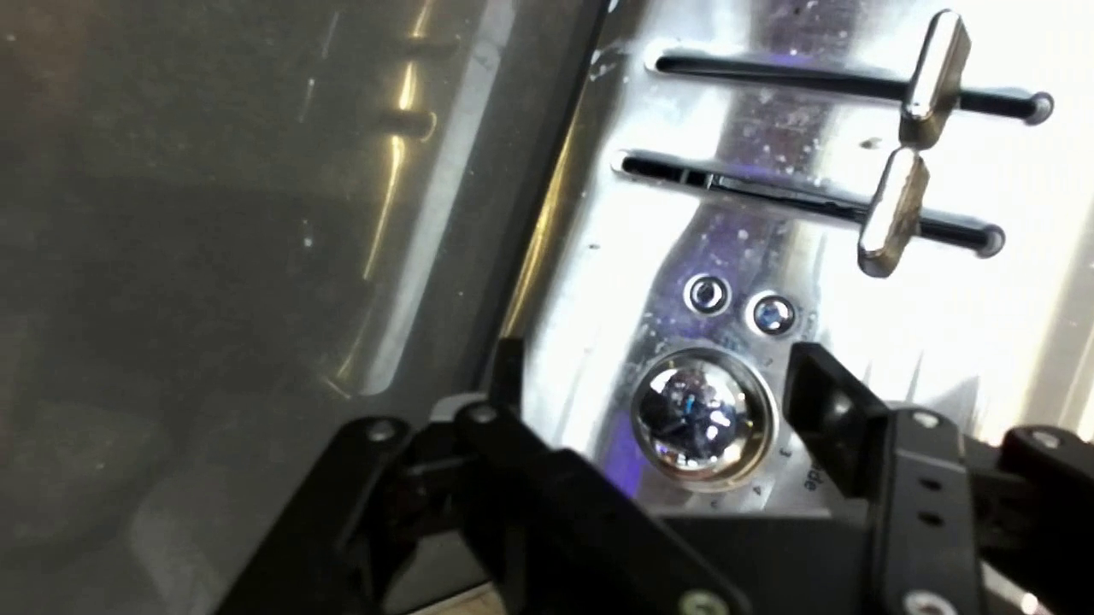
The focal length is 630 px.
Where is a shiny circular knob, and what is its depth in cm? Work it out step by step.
Position in the image: (704, 415)
Endpoints: (646, 377), (760, 458)
Apparent size = √((760 - 646)² + (458 - 377)²) = 140 px
Physical size ≈ 3.8 cm
Depth = focal length × physical size / apparent size = 630 × 3.8 / 140 = 17.1 cm
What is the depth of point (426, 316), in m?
0.231
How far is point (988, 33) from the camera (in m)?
0.162
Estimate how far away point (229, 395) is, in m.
0.180
